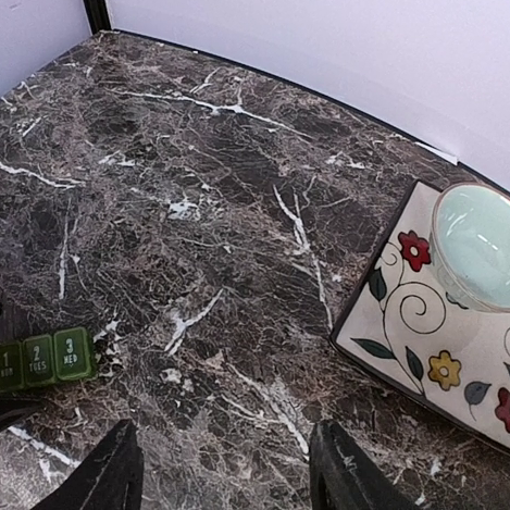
To push the pale green bowl at <487, 246> off the nearer of the photo's left and right edges, which side of it do I poke, left or right?
left
Someone directly behind the camera, looking where it looks, wants to face the patterned tray at <477, 368>. Should they turn left or right?
right
A card covers exactly one half of the image, right or left. Which half must it be if the part of the patterned tray at <477, 368> is hidden?
right
